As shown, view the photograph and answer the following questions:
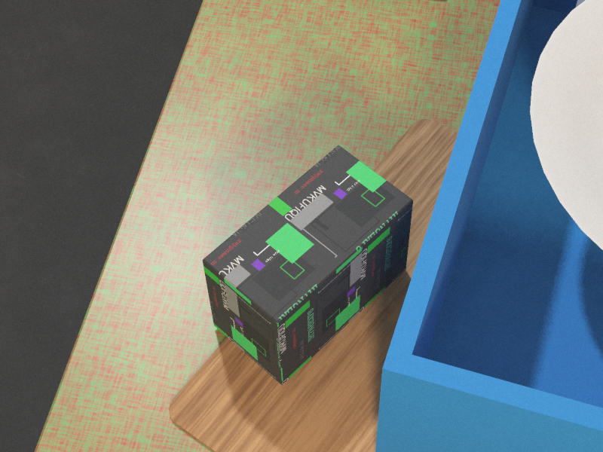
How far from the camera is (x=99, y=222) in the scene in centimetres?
158.0

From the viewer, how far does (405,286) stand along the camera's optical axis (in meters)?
0.734

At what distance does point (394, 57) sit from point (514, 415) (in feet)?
1.182

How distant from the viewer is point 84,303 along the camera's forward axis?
4.948 ft

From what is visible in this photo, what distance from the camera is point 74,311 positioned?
1.502 meters

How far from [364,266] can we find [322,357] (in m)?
0.068

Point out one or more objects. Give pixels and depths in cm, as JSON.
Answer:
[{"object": "box", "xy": [308, 263], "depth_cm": 65.1}]

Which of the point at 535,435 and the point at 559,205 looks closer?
the point at 535,435

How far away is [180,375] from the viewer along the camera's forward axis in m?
0.704

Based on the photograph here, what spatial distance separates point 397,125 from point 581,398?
0.783 feet

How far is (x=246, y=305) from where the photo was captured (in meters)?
0.649

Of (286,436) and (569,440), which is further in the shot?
(286,436)

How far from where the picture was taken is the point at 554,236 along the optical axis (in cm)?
74.9

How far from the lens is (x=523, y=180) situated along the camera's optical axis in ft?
2.543

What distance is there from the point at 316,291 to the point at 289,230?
4.2cm

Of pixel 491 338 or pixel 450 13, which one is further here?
pixel 450 13

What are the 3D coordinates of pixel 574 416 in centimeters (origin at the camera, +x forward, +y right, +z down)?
(55.2, 13.3, 9.3)

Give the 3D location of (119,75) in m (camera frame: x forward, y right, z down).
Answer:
(1.730, -0.277, -0.229)
